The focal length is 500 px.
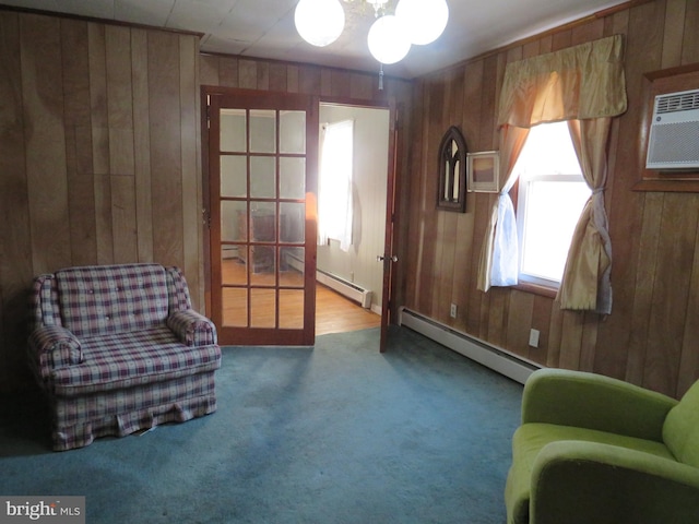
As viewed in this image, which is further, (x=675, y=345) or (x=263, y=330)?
(x=263, y=330)

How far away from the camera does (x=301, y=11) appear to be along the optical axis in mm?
1760

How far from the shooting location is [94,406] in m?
2.62

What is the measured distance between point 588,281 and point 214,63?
126 inches

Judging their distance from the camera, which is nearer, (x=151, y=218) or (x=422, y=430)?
(x=422, y=430)

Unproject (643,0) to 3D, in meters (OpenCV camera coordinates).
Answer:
(1.57, -1.40, 2.65)

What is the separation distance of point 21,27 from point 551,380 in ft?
12.1

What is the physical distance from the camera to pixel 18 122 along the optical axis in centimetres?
319

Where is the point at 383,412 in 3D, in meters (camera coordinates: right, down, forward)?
(0.22, 0.94, 3.11)

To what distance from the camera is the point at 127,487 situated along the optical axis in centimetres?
227

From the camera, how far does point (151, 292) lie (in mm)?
3357

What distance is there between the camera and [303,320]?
4.25 metres

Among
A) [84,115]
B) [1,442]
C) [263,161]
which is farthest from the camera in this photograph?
[263,161]

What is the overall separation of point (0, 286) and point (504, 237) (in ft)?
11.3

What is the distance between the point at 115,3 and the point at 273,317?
2506mm

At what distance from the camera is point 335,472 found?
2.45 meters

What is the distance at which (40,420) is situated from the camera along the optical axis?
2.88 m

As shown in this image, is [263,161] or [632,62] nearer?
[632,62]

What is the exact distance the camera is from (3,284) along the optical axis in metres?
3.25

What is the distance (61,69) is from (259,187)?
156cm

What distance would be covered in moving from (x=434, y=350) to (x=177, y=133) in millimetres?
2694

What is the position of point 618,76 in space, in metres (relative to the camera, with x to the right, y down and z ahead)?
(1.52, -1.04, 2.79)

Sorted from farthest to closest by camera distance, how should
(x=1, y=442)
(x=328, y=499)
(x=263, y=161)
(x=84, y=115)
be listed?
(x=263, y=161)
(x=84, y=115)
(x=1, y=442)
(x=328, y=499)
